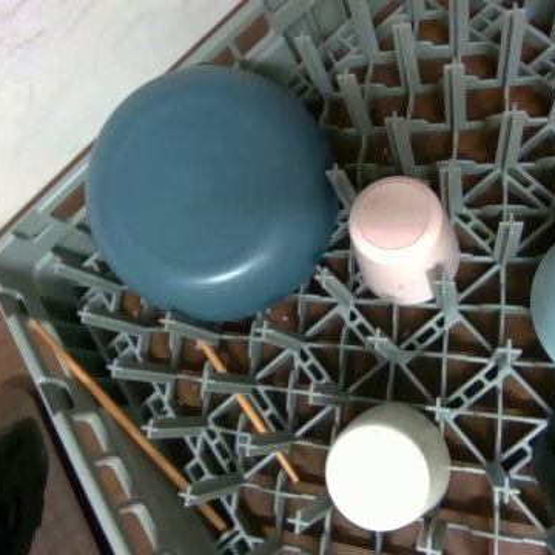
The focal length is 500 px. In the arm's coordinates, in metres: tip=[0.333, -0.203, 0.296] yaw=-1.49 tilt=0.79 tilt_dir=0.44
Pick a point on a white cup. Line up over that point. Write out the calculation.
White cup: at (389, 455)
Where the gripper would land: (406, 439)
Error right in the image ≈ -0.010 m
Error up in the image ≈ -0.008 m
Image right, in the arm's axes = (cos(yaw), sin(yaw)) = (cos(-1.49), sin(-1.49)) = (0.081, -0.997)
Image up, in the arm's axes = (-sin(yaw), cos(yaw)) = (0.997, 0.081)
Move = error right × image right + error up × image up = -0.010 × (0.081, -0.997) + (-0.008) × (0.997, 0.081) = (-0.009, 0.009) m
New position = tip + move = (0.333, -0.203) + (-0.009, 0.009) = (0.324, -0.194) m
Distance to move = √((-0.009)² + 0.009²) = 0.013 m
Lined up before moving (within 0.02 m)? 0.013 < 0.02, so yes
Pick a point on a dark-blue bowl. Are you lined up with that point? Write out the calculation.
Dark-blue bowl: at (211, 198)
Where the gripper would land: (406, 439)
Error right in the image ≈ -0.122 m
Error up in the image ≈ 0.160 m
Image right, in the arm's axes = (cos(yaw), sin(yaw)) = (cos(-1.49), sin(-1.49)) = (0.081, -0.997)
Image up, in the arm's axes = (-sin(yaw), cos(yaw)) = (0.997, 0.081)
Move = error right × image right + error up × image up = -0.122 × (0.081, -0.997) + 0.160 × (0.997, 0.081) = (0.150, 0.135) m
New position = tip + move = (0.333, -0.203) + (0.150, 0.135) = (0.483, -0.068) m
Distance to move = √(0.150² + 0.135²) = 0.202 m
Lined up (within 0.02 m)? 0.202 ≥ 0.02, so no
